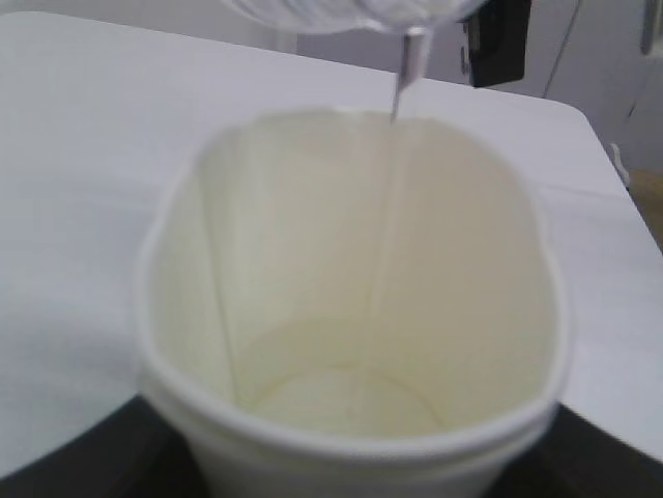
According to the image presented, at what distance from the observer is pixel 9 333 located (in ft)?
0.65

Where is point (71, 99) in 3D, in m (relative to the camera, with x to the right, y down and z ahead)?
(-0.185, -0.095, 0.367)

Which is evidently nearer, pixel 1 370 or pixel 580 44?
pixel 1 370

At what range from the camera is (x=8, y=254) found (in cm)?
23.1

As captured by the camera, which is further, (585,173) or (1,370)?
(585,173)

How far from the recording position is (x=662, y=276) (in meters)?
0.27

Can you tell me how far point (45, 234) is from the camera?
245 mm

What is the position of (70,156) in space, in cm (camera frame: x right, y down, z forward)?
(-15.5, -4.5, 30.5)

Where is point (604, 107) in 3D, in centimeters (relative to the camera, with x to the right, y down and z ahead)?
(68.0, -31.0, 128.2)

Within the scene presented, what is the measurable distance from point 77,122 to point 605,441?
0.35 metres

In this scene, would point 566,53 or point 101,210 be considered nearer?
point 101,210

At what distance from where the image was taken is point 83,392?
180mm

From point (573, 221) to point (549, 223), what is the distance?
0.054 feet

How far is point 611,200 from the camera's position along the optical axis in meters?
0.33

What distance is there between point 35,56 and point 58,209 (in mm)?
233

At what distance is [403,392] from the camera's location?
0.584 ft

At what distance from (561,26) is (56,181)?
119.2 cm

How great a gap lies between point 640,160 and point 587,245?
4.215 ft

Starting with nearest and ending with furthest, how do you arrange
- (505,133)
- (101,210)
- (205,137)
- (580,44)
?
(101,210) < (205,137) < (505,133) < (580,44)

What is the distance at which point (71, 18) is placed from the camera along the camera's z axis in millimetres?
516

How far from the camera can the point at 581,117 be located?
17.52 inches

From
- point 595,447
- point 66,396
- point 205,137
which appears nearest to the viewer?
point 595,447

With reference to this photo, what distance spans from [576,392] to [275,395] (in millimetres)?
120
